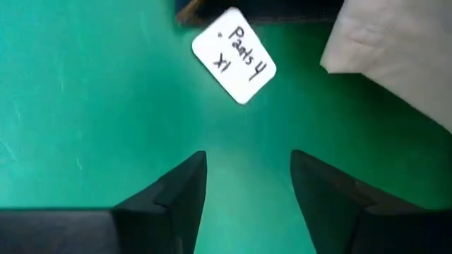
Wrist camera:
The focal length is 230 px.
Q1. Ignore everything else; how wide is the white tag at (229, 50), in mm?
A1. 51 mm

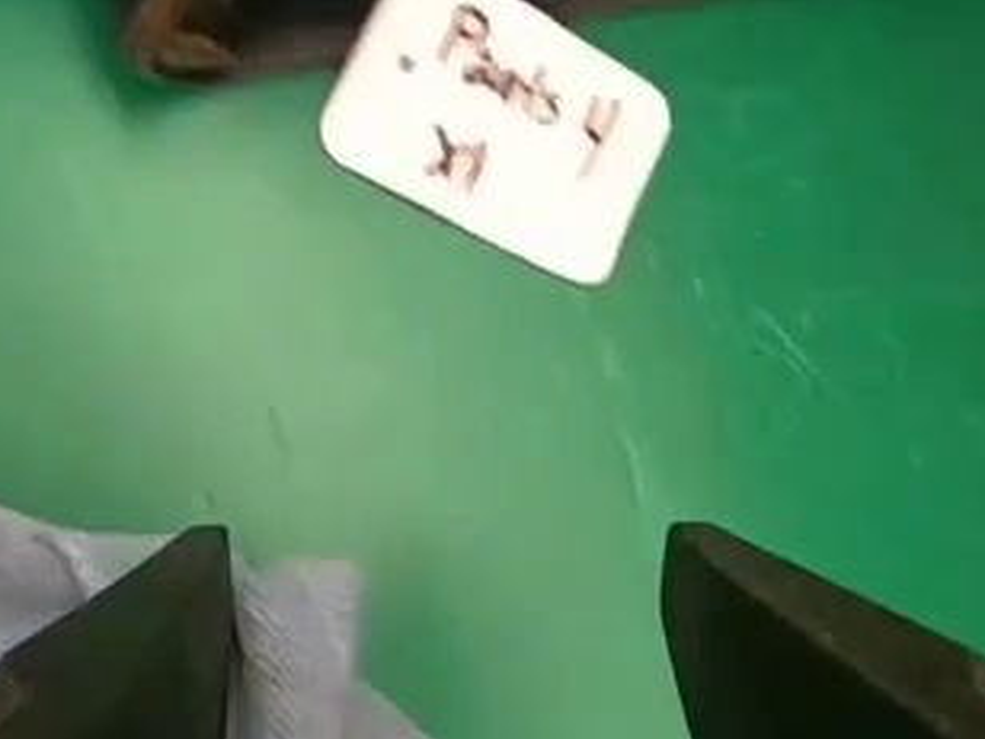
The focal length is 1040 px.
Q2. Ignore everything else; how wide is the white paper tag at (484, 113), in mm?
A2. 50 mm

